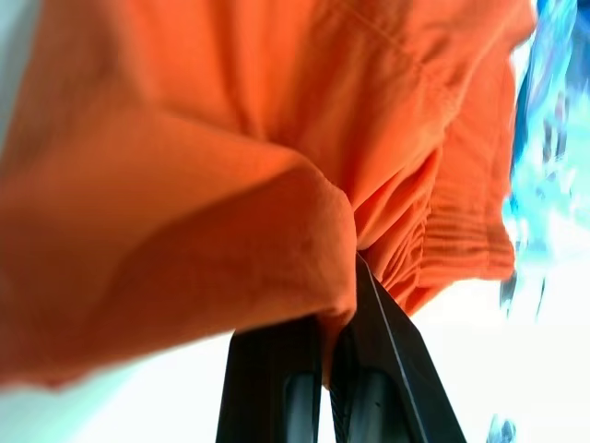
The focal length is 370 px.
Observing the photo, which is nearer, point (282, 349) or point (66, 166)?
point (282, 349)

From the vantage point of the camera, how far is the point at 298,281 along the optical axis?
0.202 feet

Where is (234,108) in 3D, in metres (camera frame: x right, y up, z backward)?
(-0.012, 0.024, -0.078)

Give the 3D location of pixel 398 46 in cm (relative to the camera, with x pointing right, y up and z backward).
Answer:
(2.6, 4.1, -8.5)

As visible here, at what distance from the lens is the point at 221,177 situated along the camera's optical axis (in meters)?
0.071

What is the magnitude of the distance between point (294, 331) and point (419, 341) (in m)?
0.022

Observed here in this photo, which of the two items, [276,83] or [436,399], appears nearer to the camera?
[436,399]

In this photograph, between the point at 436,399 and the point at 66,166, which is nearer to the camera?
the point at 436,399

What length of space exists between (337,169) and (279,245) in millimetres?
29

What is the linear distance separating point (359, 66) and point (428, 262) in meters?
0.063

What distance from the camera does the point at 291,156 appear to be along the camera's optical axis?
0.073 metres

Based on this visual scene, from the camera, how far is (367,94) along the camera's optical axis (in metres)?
0.083

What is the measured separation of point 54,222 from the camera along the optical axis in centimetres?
9.4

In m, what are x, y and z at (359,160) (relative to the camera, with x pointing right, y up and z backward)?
(0.016, 0.014, -0.081)

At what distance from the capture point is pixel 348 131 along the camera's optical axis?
0.082 meters

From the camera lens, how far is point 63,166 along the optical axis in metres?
0.089

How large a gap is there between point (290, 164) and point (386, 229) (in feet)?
0.105

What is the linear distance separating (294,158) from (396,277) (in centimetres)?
4.9

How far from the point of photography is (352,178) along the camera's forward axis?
0.266 feet

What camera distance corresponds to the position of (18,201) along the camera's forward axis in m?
0.094
